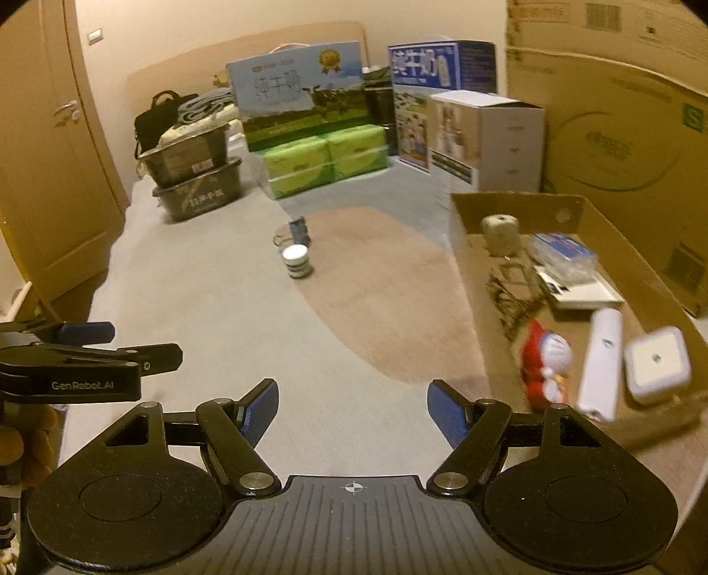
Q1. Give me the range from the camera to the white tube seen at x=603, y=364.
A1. ~23.5 centimetres

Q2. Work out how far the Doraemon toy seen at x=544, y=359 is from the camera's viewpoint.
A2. ~22.3 centimetres

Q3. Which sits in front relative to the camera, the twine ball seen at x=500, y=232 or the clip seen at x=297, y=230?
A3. the twine ball

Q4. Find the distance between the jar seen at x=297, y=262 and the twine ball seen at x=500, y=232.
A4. ~24.9 centimetres

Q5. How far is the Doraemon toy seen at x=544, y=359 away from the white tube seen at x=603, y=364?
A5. ~8.1 centimetres

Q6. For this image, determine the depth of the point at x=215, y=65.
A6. ~120.2 centimetres

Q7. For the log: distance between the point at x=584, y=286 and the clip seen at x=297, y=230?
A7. ~37.4 centimetres

